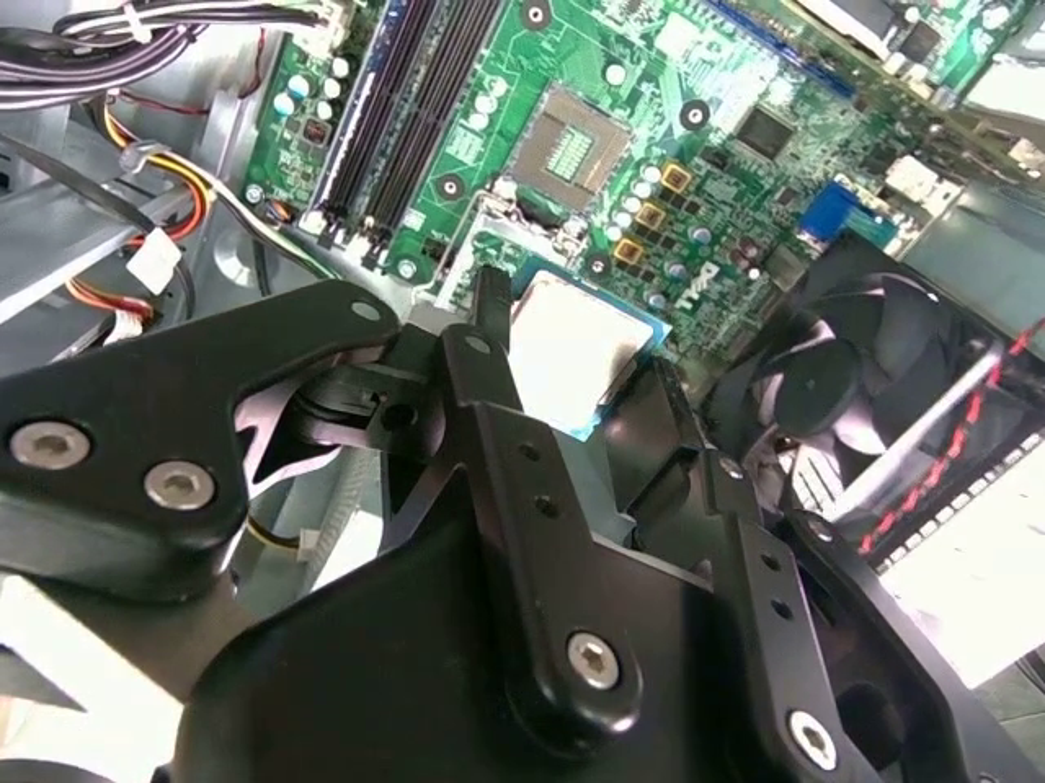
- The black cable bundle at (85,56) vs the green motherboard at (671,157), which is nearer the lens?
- The black cable bundle
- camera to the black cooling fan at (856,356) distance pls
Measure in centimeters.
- 20.6 cm
